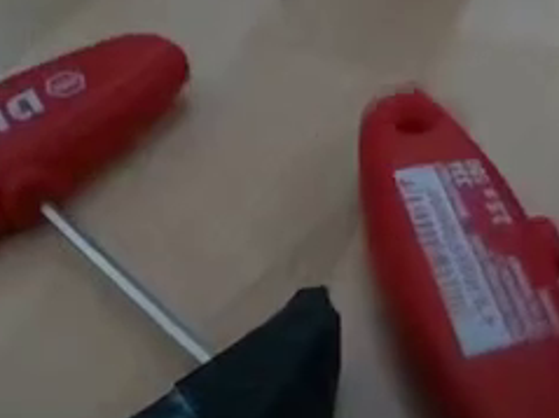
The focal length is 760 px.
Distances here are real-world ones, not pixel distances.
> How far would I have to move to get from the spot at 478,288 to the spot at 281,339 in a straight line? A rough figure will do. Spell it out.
three centimetres
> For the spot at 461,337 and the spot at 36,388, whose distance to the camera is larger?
the spot at 36,388
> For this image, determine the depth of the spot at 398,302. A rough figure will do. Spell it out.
eleven centimetres
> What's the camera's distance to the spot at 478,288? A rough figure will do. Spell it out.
ten centimetres
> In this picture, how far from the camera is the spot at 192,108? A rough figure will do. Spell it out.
sixteen centimetres
